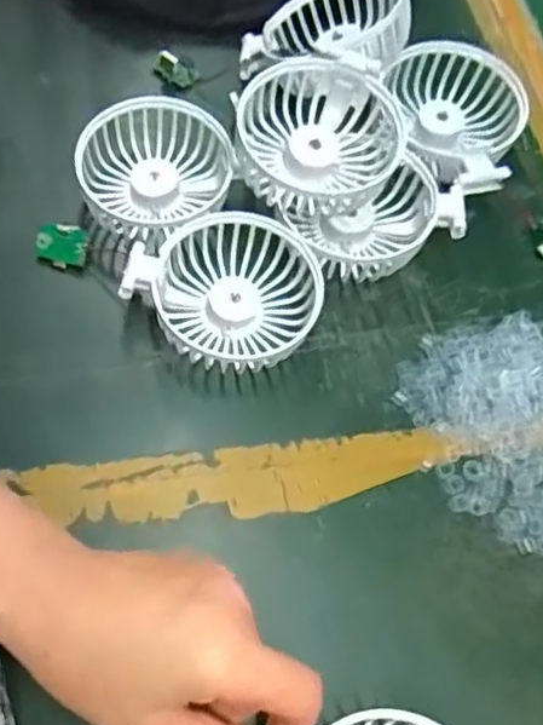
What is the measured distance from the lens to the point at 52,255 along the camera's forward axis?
396mm

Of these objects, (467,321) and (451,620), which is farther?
(467,321)

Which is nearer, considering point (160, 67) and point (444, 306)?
point (444, 306)

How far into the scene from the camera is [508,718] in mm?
328

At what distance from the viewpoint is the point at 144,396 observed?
1.303 ft

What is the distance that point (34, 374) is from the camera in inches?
14.45

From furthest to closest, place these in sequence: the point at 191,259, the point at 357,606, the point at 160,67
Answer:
the point at 160,67
the point at 191,259
the point at 357,606

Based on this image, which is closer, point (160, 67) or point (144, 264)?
point (144, 264)

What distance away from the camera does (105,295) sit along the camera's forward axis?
1.296 ft

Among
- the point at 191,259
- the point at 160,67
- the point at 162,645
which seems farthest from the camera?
the point at 160,67

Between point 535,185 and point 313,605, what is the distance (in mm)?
290

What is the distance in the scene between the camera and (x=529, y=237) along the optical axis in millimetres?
446

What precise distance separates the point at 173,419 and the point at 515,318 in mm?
201

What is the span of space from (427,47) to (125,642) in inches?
15.67

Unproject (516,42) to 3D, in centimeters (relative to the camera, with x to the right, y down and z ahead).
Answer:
(16.7, -22.2, 53.7)

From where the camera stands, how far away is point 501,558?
361 mm

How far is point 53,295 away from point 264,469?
0.516 feet

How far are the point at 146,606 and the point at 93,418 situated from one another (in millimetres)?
182

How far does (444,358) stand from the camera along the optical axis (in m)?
0.399

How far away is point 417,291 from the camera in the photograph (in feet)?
1.387

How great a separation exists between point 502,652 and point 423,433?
0.368 ft

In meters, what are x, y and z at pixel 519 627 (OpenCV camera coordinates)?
(0.118, 0.129, 0.349)

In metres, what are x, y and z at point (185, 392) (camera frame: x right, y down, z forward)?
(-0.051, 0.018, 0.398)
